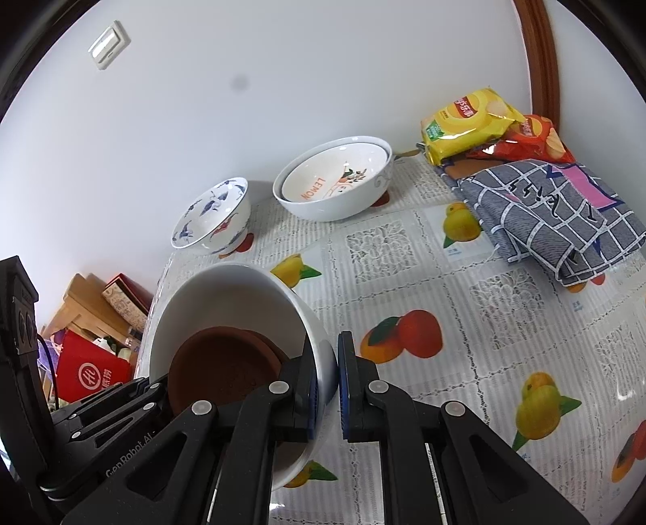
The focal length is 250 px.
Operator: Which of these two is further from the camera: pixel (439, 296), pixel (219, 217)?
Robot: Pixel (219, 217).
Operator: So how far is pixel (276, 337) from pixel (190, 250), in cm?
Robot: 31.6 centimetres.
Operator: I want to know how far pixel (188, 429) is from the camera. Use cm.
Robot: 5.4 centimetres.
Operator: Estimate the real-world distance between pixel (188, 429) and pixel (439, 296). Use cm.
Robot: 24.9 centimetres.
